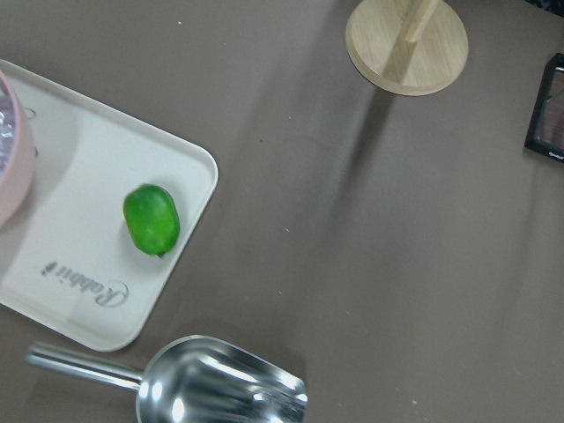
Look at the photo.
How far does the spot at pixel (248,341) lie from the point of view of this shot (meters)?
0.394 meters
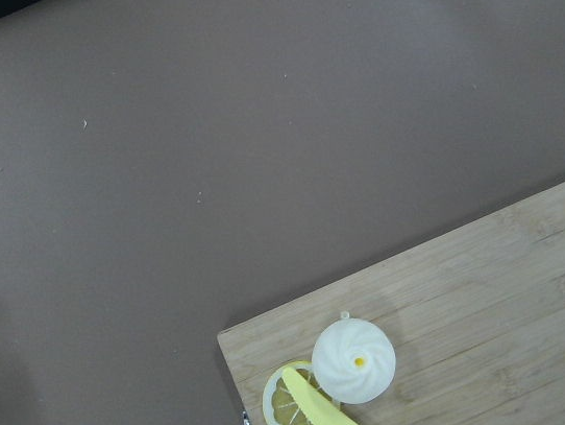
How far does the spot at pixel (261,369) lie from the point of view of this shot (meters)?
0.362 meters
